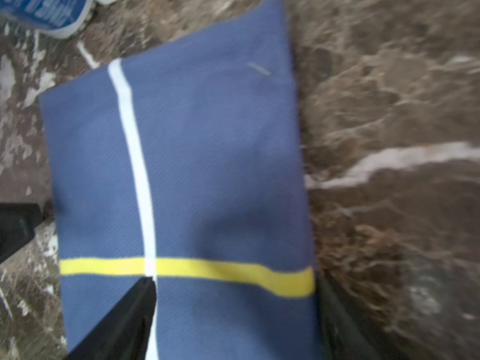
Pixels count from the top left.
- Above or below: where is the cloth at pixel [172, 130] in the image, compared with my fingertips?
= above
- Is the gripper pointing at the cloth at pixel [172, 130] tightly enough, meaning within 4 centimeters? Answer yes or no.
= no
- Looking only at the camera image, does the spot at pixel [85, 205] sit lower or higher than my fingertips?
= higher
